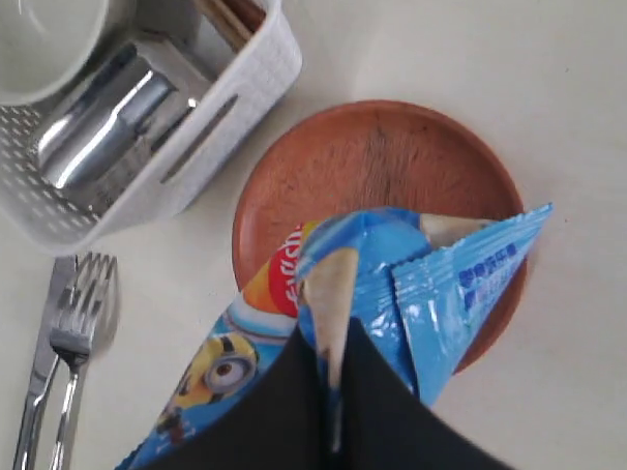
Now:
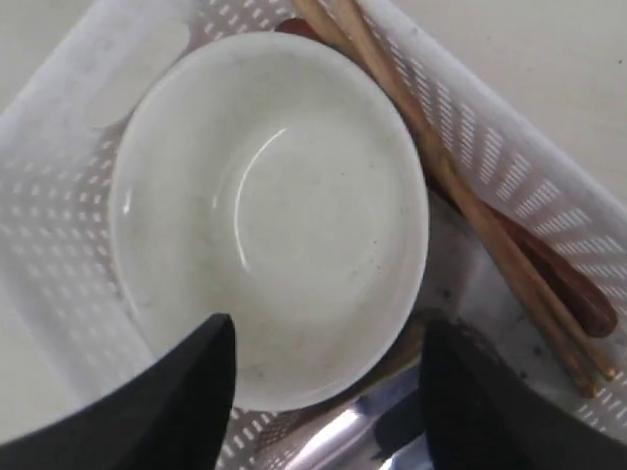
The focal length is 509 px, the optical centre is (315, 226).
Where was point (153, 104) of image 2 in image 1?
out of view
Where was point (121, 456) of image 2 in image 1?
on the gripper
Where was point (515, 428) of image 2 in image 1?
on the gripper
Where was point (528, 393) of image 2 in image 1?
on the gripper
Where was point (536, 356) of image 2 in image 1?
hidden
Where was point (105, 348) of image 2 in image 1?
out of view
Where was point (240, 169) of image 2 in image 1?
out of view
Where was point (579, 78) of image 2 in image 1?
out of view
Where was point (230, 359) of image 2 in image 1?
on the gripper
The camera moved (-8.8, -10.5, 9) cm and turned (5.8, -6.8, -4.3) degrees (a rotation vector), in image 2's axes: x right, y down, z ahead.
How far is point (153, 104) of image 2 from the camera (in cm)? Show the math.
Match in image 1: out of view, so can't triangulate
Depth by eye ≈ 19.4 cm
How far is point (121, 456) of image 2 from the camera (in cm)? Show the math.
Match in image 1: it moves with the camera, so can't triangulate
Depth by eye ≈ 6.1 cm
